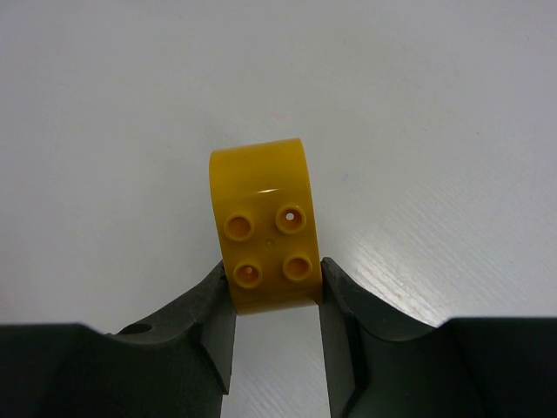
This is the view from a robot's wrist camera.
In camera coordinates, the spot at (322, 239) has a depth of 252 millimetres.
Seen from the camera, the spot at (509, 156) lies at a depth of 243 millimetres.
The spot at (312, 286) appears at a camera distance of 118 millimetres.
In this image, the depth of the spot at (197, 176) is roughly 272 millimetres.
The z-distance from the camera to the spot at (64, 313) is 270 millimetres.
